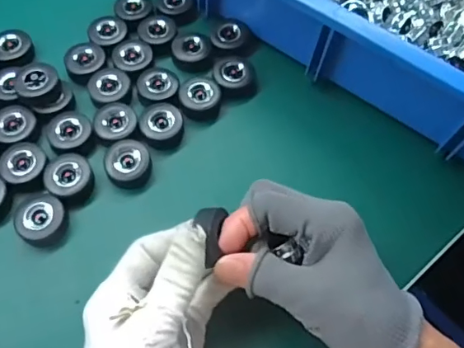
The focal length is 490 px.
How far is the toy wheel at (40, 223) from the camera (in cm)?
38.1
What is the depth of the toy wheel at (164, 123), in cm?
42.4
